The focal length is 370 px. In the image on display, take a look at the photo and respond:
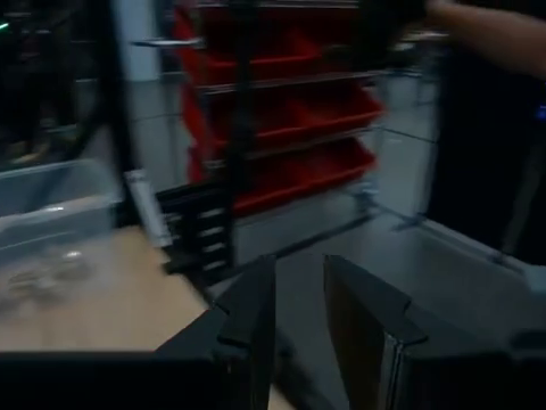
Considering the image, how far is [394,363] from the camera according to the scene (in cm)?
6.1

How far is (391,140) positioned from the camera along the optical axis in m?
3.86

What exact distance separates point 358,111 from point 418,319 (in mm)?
2246

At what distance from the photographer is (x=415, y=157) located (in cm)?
341.1

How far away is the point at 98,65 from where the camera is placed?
57.8 cm

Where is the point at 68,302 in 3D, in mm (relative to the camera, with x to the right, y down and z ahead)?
(-291, 139, 510)

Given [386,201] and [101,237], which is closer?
[101,237]

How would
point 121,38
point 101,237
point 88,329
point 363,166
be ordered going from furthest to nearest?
point 363,166
point 121,38
point 101,237
point 88,329

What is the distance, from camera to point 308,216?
7.859ft

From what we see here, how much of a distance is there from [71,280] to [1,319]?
9.5cm

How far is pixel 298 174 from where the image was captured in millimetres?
2118

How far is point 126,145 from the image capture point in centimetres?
64.4

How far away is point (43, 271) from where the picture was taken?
0.49 m

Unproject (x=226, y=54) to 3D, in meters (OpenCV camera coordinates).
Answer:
(-0.177, -0.578, 1.409)

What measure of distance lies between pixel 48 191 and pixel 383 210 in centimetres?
223.2

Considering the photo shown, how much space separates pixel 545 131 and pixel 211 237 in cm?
160.6

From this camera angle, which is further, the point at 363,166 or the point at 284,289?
the point at 363,166

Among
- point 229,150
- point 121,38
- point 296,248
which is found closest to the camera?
point 121,38

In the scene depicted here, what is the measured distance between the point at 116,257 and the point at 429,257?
182.8 centimetres

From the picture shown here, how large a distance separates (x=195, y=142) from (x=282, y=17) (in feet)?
2.26

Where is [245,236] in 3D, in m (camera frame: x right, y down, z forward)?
(-0.164, 0.183, 2.154)

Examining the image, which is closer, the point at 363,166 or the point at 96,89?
the point at 96,89

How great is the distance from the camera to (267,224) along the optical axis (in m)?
2.28
